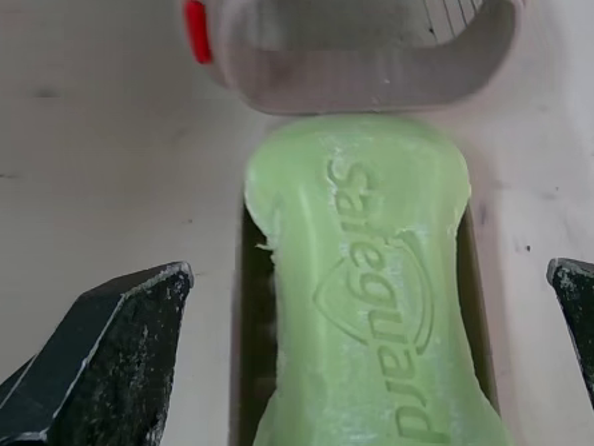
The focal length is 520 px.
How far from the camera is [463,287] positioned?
130mm

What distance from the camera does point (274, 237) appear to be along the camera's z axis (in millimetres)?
115

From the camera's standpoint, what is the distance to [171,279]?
0.09m

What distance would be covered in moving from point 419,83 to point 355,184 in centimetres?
4.0

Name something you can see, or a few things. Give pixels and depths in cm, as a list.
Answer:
- tray [243,330]: 12.5 cm

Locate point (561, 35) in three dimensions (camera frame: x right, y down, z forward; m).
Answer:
(0.088, -0.062, 0.171)

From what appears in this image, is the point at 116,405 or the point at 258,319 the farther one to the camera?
the point at 258,319

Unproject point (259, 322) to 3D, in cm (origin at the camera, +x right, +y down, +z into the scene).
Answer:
(-0.9, 2.4, 12.6)

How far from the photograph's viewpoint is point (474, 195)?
0.14 meters

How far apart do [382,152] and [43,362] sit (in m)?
0.08

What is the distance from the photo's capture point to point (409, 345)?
0.10 metres

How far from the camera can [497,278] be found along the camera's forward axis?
0.13m

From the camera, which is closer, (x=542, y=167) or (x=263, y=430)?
(x=263, y=430)

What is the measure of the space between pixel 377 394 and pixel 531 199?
8.1 centimetres

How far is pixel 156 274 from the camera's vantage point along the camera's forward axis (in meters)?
0.09

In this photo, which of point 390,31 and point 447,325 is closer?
point 447,325

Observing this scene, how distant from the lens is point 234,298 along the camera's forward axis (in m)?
0.13

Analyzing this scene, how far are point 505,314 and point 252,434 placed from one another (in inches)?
2.65
